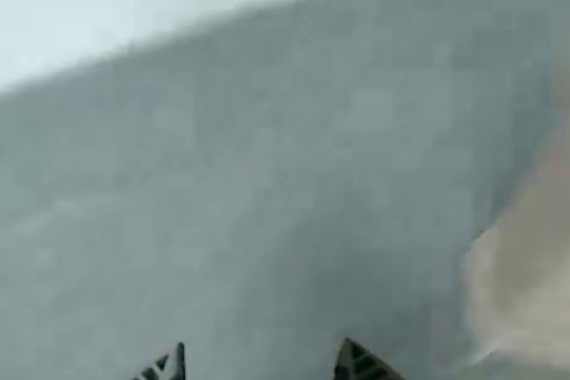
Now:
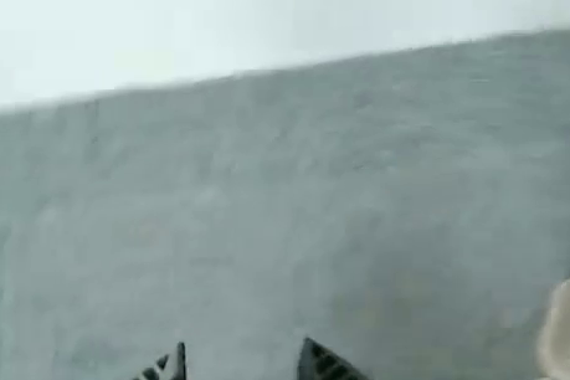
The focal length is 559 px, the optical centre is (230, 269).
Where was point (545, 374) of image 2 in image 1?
[483, 346]
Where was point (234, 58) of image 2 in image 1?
[61, 48]
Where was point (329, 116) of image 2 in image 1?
[184, 93]
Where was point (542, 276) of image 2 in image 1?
[457, 230]
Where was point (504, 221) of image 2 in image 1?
[403, 175]
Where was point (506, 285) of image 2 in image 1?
[418, 249]
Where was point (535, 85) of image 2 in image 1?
[409, 9]
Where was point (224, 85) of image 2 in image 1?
[56, 81]
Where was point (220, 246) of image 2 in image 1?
[80, 276]
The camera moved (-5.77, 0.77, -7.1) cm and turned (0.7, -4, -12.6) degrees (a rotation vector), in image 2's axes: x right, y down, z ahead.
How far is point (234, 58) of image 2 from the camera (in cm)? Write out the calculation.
Same point in image 1: (61, 48)
Lens distortion: small
Corrected for the turn = (61, 48) rotated by (-0.7, 4, 12.6) degrees = (153, 32)
Disparity in x = 153 - 234 = -81 px
Pixels from centre = 153 - 230 = -77 px
Depth = (focal length * move right - pixels from centre * move ahead) / disparity = (559 * (-5.77) - (-77) * (-7.1)) / (-81) = (-3225.43 - 546.7) / (-81) = -3772.13 / (-81) = 46.6 cm
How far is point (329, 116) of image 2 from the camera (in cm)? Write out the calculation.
Same point in image 1: (184, 93)
Lens distortion: small
Corrected for the turn = (184, 93) rotated by (-0.7, 4, 12.6) degrees = (261, 99)
Disparity in x = 261 - 329 = -68 px
Pixels from centre = 261 - 230 = 31 px
Depth = (focal length * move right - pixels from centre * move ahead) / disparity = (559 * (-5.77) - 31 * (-7.1)) / (-68) = (-3225.43 - (-220.1)) / (-68) = -3005.33 / (-68) = 44.2 cm
